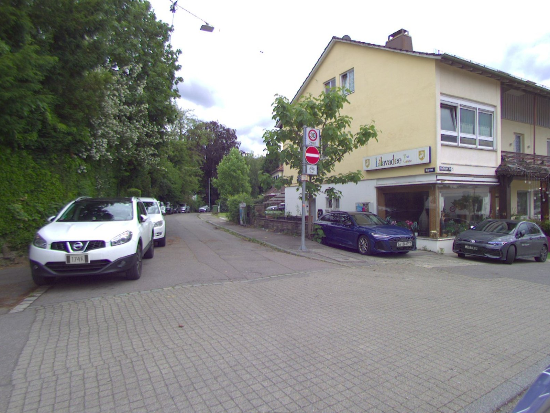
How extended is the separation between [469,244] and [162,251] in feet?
33.2

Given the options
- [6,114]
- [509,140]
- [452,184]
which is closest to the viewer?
[6,114]

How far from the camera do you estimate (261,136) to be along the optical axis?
48.9ft

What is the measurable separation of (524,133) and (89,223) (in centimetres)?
2186

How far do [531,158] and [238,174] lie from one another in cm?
3293

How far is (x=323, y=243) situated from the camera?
12.9m

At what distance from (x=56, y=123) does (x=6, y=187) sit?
1956 millimetres

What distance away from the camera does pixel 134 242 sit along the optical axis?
643 cm

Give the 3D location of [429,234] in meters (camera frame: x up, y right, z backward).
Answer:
(-1.09, 6.18, -13.59)

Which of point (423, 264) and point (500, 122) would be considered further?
point (500, 122)

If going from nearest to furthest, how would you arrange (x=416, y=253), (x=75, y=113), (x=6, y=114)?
(x=6, y=114), (x=75, y=113), (x=416, y=253)

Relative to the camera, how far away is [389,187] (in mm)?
15246

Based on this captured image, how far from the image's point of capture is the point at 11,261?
813 cm

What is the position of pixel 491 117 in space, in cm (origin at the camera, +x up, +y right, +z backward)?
(377, 958, -1495)

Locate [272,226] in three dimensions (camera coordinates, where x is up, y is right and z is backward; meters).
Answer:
(-1.00, -0.13, -17.63)

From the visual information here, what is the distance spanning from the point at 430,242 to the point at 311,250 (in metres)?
5.31

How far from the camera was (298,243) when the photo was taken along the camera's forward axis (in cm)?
1250

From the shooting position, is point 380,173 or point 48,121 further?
point 380,173

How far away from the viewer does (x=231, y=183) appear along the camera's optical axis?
45.4 meters

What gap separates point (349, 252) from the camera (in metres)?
11.2

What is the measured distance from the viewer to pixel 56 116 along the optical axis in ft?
31.6

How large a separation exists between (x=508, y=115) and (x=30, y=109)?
20.6 metres

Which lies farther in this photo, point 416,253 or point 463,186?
point 463,186
